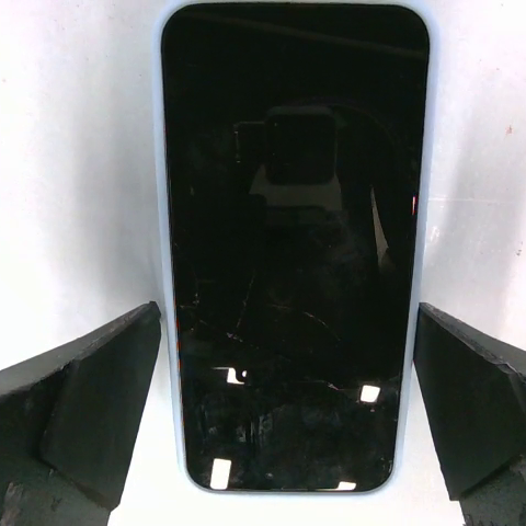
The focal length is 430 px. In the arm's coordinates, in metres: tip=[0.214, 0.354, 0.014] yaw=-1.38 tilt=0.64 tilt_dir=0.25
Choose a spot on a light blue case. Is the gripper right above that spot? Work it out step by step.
Light blue case: pixel (163, 219)
Where the gripper would land: (283, 314)
Offset right in the picture ≈ -0.036 m
Offset up in the picture ≈ 0.034 m
Picture right, in the arm's axes = (cos(yaw), sin(yaw)) = (cos(-1.38), sin(-1.38)) = (0.190, -0.982)
Picture up, in the arm's axes = (-sin(yaw), cos(yaw)) = (0.982, 0.190)
Move = offset right × picture right + offset up × picture up = -0.036 × (0.190, -0.982) + 0.034 × (0.982, 0.190) = (0.027, 0.042) m
Goal = tip + move = (0.214, 0.354) + (0.027, 0.042) = (0.241, 0.396) m
Length of the move = √(0.027² + 0.042²) = 0.050 m
Lined up (within 0.02 m)? 0.050 ≥ 0.02, so no
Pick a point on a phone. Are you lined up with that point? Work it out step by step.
Phone: pixel (293, 247)
Where the gripper would land: (283, 314)
Offset right in the picture ≈ 0.004 m
Offset up in the picture ≈ 0.027 m
Picture right, in the arm's axes = (cos(yaw), sin(yaw)) = (cos(-1.38), sin(-1.38)) = (0.190, -0.982)
Picture up, in the arm's axes = (-sin(yaw), cos(yaw)) = (0.982, 0.190)
Move = offset right × picture right + offset up × picture up = 0.004 × (0.190, -0.982) + 0.027 × (0.982, 0.190) = (0.027, 0.001) m
Goal = tip + move = (0.214, 0.354) + (0.027, 0.001) = (0.241, 0.355) m
Length of the move = √(0.027² + 0.001²) = 0.027 m
Lined up (within 0.02 m)? 0.027 ≥ 0.02, so no
